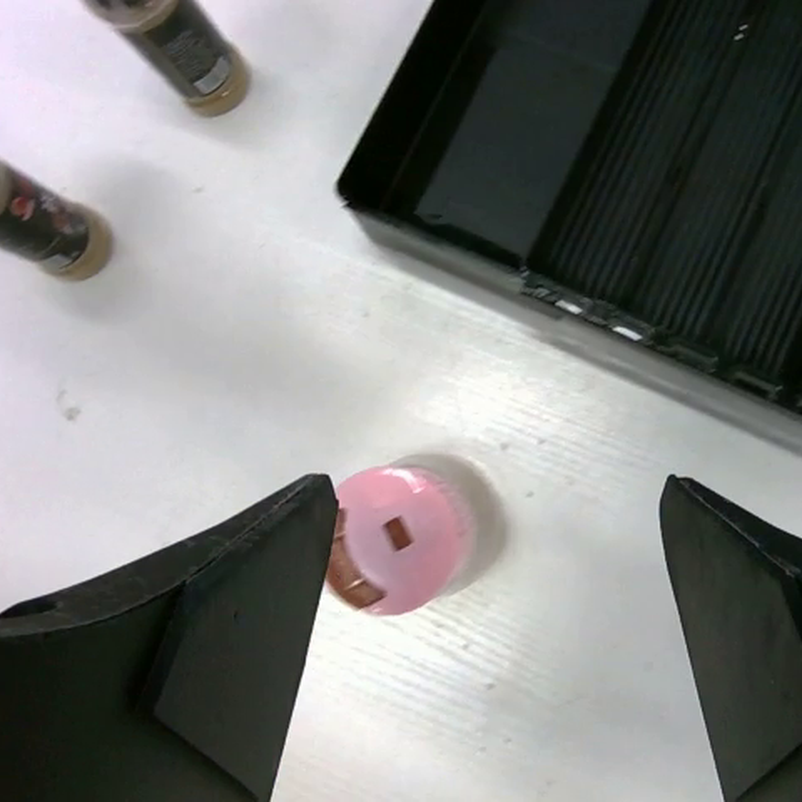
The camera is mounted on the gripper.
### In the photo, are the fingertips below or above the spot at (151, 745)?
above

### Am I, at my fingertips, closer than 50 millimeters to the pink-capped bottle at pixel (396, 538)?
no

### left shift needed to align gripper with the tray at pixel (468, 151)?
yes

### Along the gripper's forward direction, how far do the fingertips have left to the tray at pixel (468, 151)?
224 millimeters

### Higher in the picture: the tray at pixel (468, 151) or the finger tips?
the tray at pixel (468, 151)

